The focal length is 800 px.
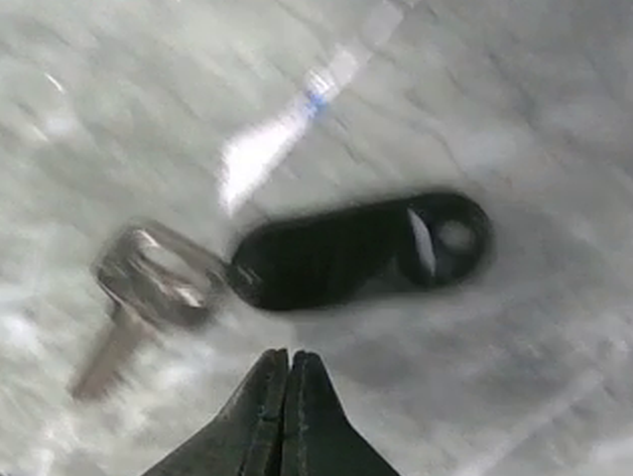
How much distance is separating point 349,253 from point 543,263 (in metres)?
0.035

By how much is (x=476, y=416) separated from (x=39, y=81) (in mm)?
108

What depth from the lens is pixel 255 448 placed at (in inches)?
3.78

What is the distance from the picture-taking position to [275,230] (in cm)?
14.3

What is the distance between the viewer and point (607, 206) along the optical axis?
0.441ft

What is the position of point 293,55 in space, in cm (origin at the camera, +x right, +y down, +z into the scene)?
(-0.4, -2.8, 12.5)

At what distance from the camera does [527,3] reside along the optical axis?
11.6 cm

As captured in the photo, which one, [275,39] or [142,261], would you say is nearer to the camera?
[275,39]

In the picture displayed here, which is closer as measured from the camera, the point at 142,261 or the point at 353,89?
the point at 353,89

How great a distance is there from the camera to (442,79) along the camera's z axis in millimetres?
125

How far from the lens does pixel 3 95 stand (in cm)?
13.3

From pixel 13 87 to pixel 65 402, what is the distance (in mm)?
76

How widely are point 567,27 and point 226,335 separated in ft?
0.281

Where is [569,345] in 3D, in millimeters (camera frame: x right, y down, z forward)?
(49, 21, 153)

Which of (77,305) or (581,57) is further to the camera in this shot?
(77,305)

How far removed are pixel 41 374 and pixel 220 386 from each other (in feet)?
0.130

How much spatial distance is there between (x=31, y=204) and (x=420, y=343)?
7.8 centimetres

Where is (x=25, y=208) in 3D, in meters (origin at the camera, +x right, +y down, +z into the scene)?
(-0.054, -0.005, 0.146)

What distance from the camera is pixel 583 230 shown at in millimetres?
138

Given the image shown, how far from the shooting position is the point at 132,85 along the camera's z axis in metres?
0.130

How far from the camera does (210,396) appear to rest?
17.0 cm
